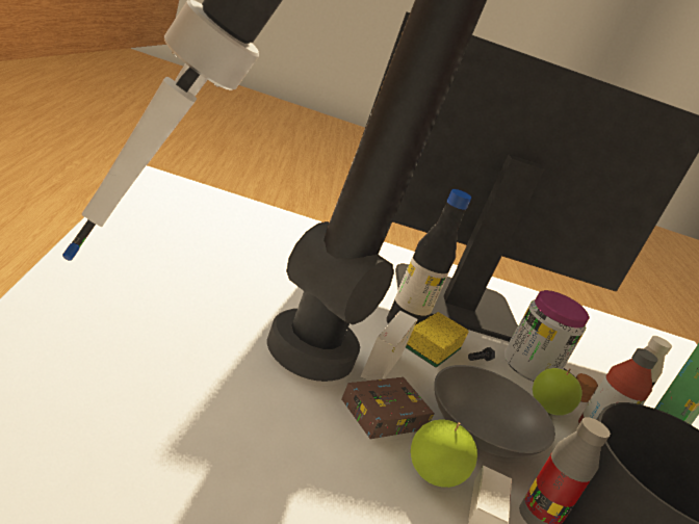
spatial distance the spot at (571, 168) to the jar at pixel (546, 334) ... 27.4 cm
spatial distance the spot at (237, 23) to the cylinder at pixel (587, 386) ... 79.7 cm
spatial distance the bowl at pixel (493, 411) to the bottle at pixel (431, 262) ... 22.5 cm
